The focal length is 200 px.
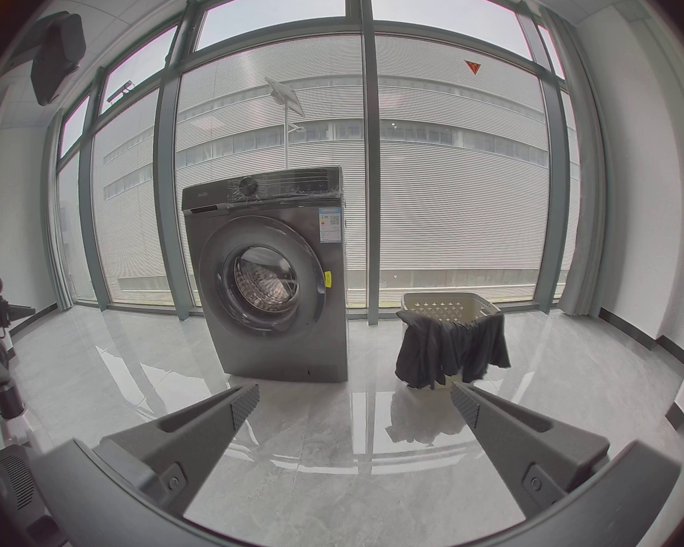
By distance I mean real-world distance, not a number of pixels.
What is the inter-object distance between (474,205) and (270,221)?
50.23 inches

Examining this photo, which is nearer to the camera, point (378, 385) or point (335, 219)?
point (335, 219)

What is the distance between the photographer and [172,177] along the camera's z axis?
117.6 centimetres

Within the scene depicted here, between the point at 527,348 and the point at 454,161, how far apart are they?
123.0cm

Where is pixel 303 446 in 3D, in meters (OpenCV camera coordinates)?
(-0.129, 0.561, 0.527)

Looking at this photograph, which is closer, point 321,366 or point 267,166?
point 321,366

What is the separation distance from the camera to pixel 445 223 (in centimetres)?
122.3

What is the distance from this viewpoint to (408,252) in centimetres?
129.1

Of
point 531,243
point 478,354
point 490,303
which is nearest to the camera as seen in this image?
point 478,354

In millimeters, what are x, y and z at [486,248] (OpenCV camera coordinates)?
(1028, -187, 1254)

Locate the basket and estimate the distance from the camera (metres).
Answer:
[447, 302], 0.857 metres

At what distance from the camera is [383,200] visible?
47.47 inches

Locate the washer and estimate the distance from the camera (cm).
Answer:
(266, 279), 76.0 cm

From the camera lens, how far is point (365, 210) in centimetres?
119.1

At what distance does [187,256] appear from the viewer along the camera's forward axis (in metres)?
1.376

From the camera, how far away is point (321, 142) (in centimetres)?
112.1

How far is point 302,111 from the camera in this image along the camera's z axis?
1.064m

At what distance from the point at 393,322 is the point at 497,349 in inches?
28.93

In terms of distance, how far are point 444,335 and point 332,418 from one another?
1.625 ft
